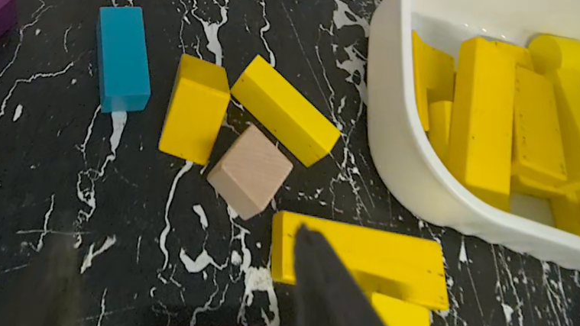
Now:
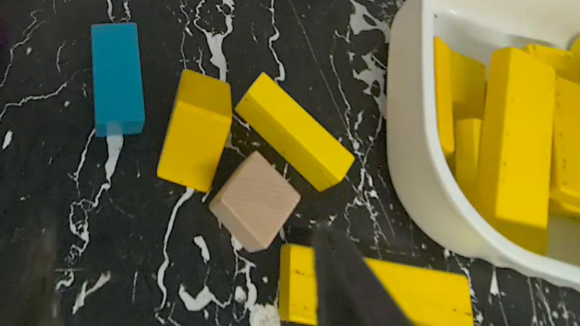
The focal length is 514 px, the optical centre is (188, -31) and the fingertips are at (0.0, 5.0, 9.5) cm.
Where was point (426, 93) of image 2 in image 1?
[405, 77]
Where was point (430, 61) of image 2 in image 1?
[408, 50]
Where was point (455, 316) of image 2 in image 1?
[429, 277]
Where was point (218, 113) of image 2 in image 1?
[219, 90]
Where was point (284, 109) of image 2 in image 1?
[278, 89]
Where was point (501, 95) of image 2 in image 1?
[469, 79]
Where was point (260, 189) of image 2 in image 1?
[257, 157]
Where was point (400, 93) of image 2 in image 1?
[380, 80]
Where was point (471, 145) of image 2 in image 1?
[443, 124]
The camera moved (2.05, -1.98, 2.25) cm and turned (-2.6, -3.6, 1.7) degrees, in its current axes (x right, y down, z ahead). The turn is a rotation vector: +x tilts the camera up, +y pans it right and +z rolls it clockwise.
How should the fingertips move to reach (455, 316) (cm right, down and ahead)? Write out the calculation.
Same point in image 1: (429, 277)
Lens distortion: small
With the camera's turn undone = (429, 277) rotated by (2.6, 3.6, -1.7) degrees = (472, 248)
Disparity in y = 248 - 316 = -68 px
Pixels from centre = 248 - (-31) = 279 px
Depth = (focal length * move down - pixels from centre * move ahead) / disparity = (514 * (-1.98) - 279 * 2.25) / (-68) = (-1017.72 - 627.75) / (-68) = -1645.47 / (-68) = 24.2 cm
Right of the camera ≈ 12.6 cm
Down from the camera ≈ 15.3 cm
From the fingertips = (right, down, depth) - fingertips = (12.6, 15.3, 24.2) - (0.0, 5.0, 9.5) = (12.6, 10.3, 14.7) cm
Between the fingers? no
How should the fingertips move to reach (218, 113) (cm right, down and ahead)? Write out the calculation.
Same point in image 1: (219, 90)
Lens distortion: small
With the camera's turn undone = (219, 90) rotated by (2.6, 3.6, -1.7) degrees = (254, 65)
Disparity in y = 65 - 113 = -48 px
Pixels from centre = 65 - (-31) = 96 px
Depth = (focal length * move down - pixels from centre * move ahead) / disparity = (514 * (-1.98) - 96 * 2.25) / (-48) = (-1017.72 - 216) / (-48) = -1233.72 / (-48) = 25.7 cm
Right of the camera ≈ 1.5 cm
Down from the camera ≈ 6.8 cm
From the fingertips = (right, down, depth) - fingertips = (1.5, 6.8, 25.7) - (0.0, 5.0, 9.5) = (1.5, 1.8, 16.2) cm
Between the fingers? no
